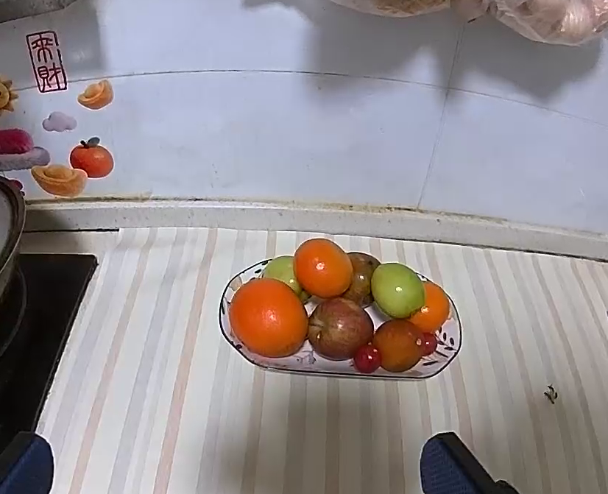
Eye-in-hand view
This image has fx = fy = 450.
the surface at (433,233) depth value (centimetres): 62.8
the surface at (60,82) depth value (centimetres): 46.2
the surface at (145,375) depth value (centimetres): 44.4
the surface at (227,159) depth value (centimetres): 55.9
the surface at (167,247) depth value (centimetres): 58.7
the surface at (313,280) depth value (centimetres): 44.7
